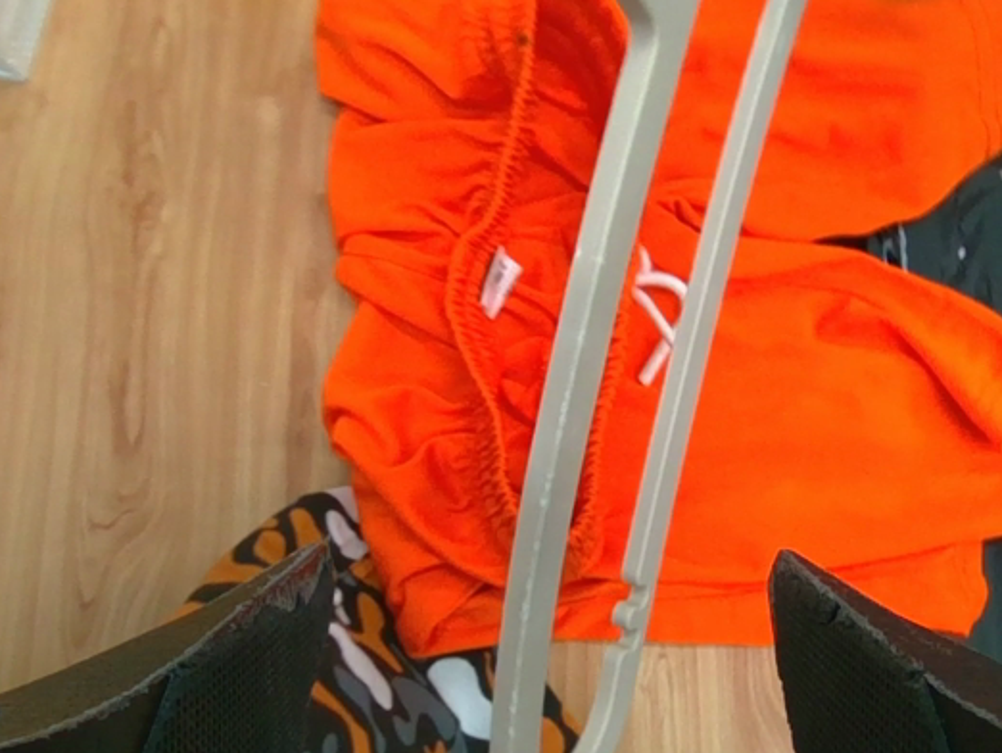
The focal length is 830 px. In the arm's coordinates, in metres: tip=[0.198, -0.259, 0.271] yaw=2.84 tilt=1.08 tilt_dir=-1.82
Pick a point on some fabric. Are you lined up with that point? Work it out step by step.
Fabric: at (864, 461)
Where the gripper would land, going straight down: (598, 614)
Error right in the picture ≈ 0.129 m
Error up in the picture ≈ 0.075 m
Picture right, in the arm's axes = (cos(yaw), sin(yaw)) = (cos(2.84), sin(2.84)) = (-0.955, 0.297)
Picture up, in the arm's axes = (-sin(yaw), cos(yaw)) = (-0.297, -0.955)
Move = error right · picture right + error up · picture up = 0.129 · (-0.955, 0.297) + 0.075 · (-0.297, -0.955) = (-0.145, -0.033) m
Target = tip + move = (0.198, -0.259) + (-0.145, -0.033) = (0.053, -0.292) m
Distance to move = √((-0.145)² + (-0.033)²) = 0.149 m
Lined up (within 0.02 m)? 0.149 ≥ 0.02, so no
